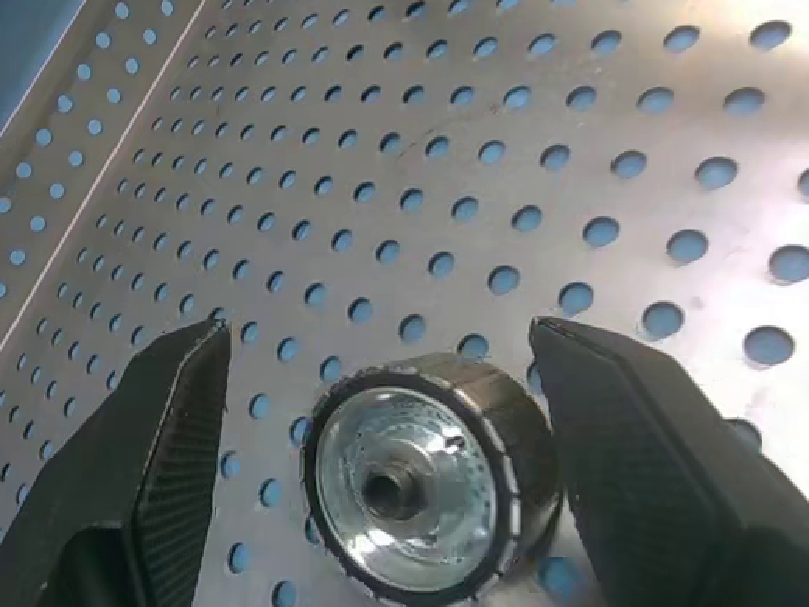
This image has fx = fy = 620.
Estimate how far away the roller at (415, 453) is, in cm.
8.9
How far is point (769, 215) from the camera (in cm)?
10.9
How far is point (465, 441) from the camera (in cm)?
8.9
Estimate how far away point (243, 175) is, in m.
0.204
